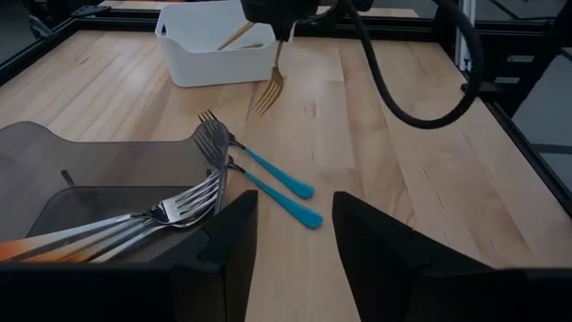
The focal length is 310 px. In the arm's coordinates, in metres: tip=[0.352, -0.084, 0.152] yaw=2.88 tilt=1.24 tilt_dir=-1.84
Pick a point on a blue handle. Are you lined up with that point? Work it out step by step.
Blue handle: at (295, 185)
Going straight down, the gripper lands: below the image
Offset right in the image ≈ 0.018 m
Offset up in the image ≈ 0.153 m
Image right, in the arm's axes = (cos(yaw), sin(yaw)) = (cos(2.88), sin(2.88)) = (-0.966, 0.259)
Image up, in the arm's axes = (-sin(yaw), cos(yaw)) = (-0.259, -0.966)
Move = offset right × image right + offset up × image up = 0.018 × (-0.966, 0.259) + 0.153 × (-0.259, -0.966) = (-0.057, -0.143) m
New position = tip + move = (0.352, -0.084) + (-0.057, -0.143) = (0.295, -0.227) m
Length of the move = √((-0.057)² + (-0.143)²) = 0.154 m
Lined up (within 0.02 m)? 0.154 ≥ 0.02, so no
